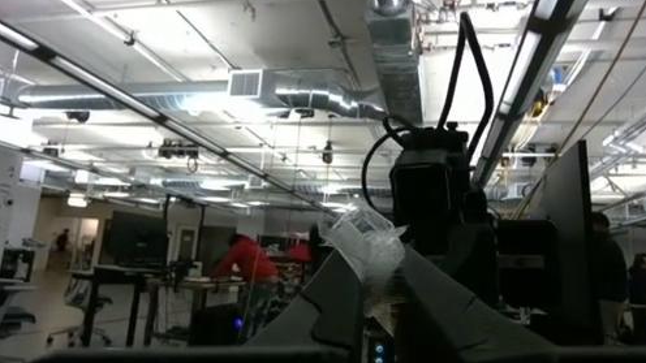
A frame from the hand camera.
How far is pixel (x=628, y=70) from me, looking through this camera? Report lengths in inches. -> 126.8 inches
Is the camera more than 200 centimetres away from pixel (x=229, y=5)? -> yes
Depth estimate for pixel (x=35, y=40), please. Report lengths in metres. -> 3.389 metres
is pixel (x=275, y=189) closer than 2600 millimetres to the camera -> no
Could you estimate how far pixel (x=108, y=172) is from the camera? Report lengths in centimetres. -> 517.4 centimetres
